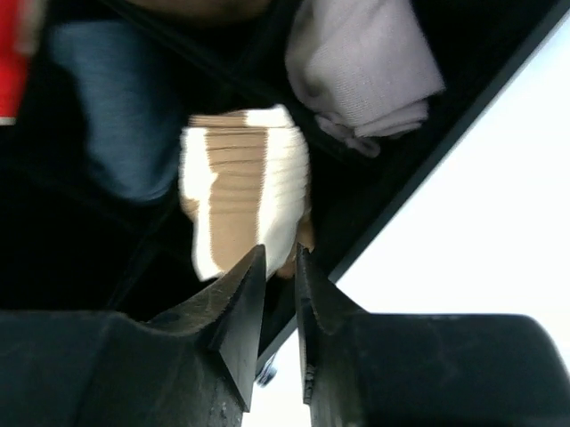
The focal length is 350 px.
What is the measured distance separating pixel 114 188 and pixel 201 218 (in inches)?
2.25

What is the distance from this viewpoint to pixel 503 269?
8.93 inches

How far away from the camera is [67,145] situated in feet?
0.58

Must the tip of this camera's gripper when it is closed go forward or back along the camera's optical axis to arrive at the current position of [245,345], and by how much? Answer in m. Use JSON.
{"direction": "back", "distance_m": 0.059}

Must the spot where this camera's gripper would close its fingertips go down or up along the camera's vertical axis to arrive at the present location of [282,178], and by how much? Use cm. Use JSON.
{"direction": "up", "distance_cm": 3.3}

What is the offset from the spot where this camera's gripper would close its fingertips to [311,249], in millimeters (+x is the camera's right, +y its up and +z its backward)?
(15, 0, -22)

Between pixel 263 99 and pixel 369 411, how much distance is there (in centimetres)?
13.6

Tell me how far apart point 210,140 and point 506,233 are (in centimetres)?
18.8

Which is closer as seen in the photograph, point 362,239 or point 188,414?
point 188,414

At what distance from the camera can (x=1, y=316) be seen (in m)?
0.04

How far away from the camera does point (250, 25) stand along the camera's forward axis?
6.63 inches

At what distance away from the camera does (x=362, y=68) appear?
136 millimetres

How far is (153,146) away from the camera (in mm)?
170

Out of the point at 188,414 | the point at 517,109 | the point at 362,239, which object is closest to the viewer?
the point at 188,414

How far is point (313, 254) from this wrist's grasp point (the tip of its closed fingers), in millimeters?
26

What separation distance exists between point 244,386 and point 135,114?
13.0cm

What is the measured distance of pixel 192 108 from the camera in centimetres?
18.7

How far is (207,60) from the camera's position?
14.1 centimetres

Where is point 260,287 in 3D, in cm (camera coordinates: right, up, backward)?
(-1.1, -2.7, -12.5)

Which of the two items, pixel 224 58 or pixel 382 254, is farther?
pixel 382 254

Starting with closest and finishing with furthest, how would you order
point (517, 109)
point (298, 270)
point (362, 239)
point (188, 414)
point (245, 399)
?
point (188, 414) → point (245, 399) → point (298, 270) → point (362, 239) → point (517, 109)

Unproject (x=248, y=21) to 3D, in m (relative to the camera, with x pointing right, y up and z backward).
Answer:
(-0.021, 0.090, -0.165)

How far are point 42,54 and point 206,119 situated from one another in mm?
81

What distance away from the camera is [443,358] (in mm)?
31

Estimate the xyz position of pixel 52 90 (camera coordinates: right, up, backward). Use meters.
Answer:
(-0.112, 0.057, -0.161)

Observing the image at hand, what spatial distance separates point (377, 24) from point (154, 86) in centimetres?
10.3

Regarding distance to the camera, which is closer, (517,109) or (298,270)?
(298,270)
